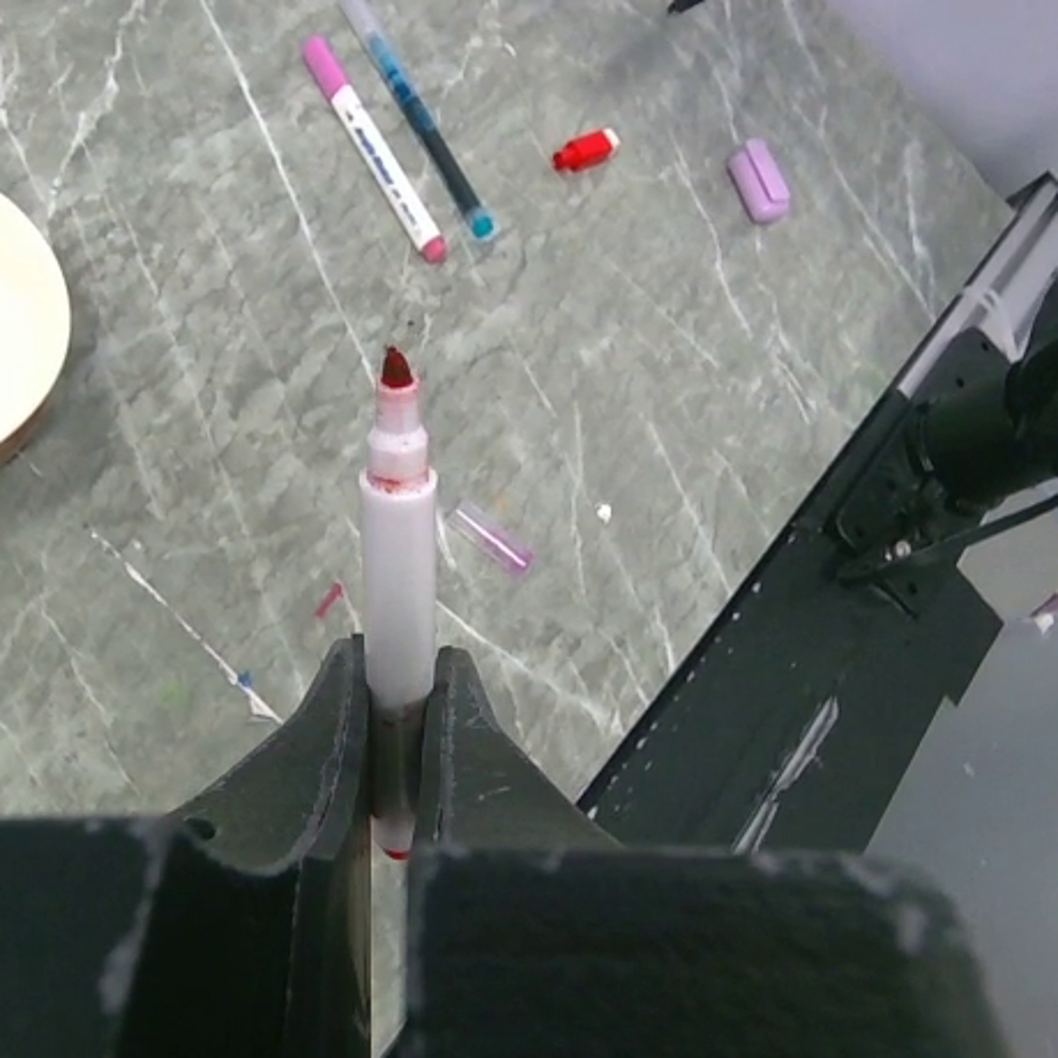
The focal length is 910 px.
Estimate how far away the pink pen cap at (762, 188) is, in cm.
51.5
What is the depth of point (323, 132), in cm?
42.1
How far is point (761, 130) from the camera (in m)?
0.54
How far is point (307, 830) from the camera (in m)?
0.08
